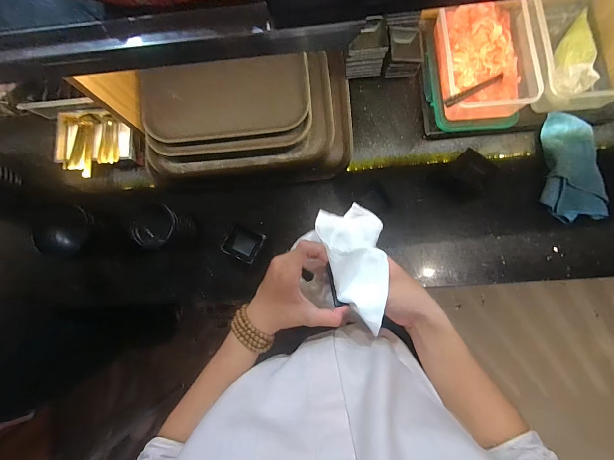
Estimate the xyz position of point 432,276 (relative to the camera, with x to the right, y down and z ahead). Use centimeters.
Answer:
(25.7, 9.6, 60.1)

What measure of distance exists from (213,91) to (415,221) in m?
0.498

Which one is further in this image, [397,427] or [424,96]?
[424,96]

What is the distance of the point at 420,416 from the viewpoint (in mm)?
301

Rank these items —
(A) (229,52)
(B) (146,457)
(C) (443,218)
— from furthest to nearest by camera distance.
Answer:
(A) (229,52)
(C) (443,218)
(B) (146,457)

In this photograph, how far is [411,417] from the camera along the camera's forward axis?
0.294 meters

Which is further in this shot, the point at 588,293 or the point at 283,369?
the point at 588,293

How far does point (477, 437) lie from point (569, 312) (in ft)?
4.659

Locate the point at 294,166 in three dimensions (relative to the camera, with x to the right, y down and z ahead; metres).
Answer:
(-0.025, -0.133, 0.621)

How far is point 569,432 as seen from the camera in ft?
4.403

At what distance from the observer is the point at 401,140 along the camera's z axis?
25.31 inches

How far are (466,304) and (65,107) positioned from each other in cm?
160.0

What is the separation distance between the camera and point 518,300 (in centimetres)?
137.0

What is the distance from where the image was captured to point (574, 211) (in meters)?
0.578

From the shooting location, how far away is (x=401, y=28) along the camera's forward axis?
600 millimetres

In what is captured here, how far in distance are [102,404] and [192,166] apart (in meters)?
1.515

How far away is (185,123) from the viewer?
0.621 metres

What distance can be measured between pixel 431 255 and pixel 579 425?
1.472 meters

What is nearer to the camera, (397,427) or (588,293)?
(397,427)

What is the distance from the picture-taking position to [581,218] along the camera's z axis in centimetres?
57.9

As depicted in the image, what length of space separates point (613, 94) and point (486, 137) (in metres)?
0.234

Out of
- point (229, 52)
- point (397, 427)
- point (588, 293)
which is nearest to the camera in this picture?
point (397, 427)

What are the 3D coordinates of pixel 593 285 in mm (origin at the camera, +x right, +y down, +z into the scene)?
(1334, 258, 1373)
